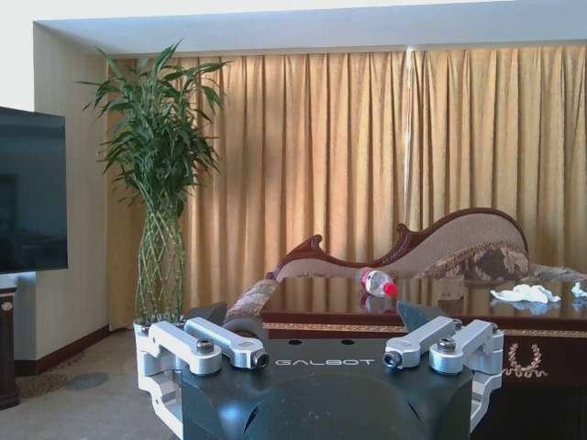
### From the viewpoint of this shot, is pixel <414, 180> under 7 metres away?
yep

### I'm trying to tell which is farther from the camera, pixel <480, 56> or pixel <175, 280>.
pixel <480, 56>

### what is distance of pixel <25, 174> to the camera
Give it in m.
2.06 metres

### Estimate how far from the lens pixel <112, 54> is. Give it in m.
2.79 metres

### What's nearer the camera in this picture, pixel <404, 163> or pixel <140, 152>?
pixel <140, 152>

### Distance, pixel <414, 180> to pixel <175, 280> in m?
1.94 metres

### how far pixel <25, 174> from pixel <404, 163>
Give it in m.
2.57 metres

